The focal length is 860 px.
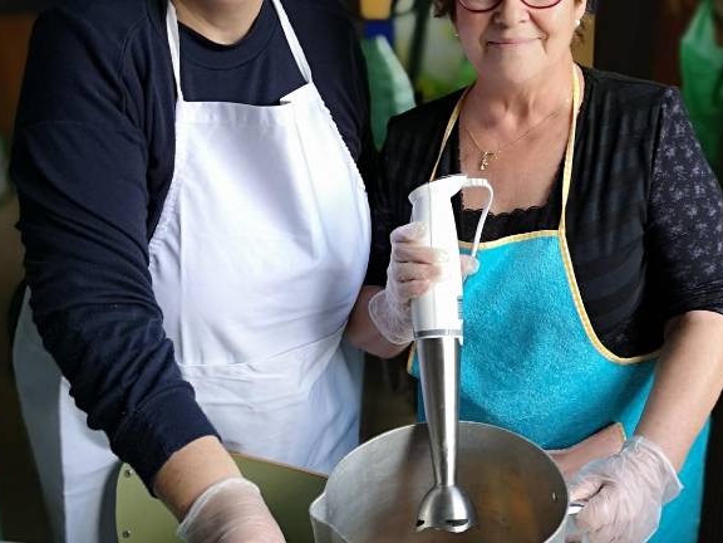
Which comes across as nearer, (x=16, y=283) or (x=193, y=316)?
(x=193, y=316)

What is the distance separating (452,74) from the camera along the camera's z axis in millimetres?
1858

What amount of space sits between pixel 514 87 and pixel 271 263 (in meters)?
0.40

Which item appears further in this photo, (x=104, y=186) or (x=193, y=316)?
(x=193, y=316)

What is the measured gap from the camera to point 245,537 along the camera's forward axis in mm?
877

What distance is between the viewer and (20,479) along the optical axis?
8.38 ft

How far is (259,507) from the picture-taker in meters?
0.92

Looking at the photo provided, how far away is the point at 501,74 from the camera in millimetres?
1086

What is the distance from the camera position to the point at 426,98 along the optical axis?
1.90 m

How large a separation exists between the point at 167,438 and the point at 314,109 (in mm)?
508

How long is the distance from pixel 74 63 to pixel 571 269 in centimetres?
66

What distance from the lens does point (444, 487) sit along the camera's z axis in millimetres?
871

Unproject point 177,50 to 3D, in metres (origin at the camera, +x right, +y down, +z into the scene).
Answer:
(-0.23, -0.28, 1.09)

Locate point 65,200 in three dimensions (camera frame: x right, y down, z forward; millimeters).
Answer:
(-325, -78, 969)

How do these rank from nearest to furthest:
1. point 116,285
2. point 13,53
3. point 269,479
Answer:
point 116,285 < point 269,479 < point 13,53

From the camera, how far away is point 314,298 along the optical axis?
4.03 feet

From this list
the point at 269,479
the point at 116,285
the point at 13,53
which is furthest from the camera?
the point at 13,53

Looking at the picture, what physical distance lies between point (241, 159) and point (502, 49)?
37 centimetres

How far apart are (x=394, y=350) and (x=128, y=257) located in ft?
1.47

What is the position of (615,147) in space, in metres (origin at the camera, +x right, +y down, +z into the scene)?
(0.33, -0.16, 1.10)

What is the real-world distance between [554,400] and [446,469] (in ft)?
1.24

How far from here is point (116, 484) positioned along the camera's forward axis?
1.30m

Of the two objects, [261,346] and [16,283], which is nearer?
[261,346]
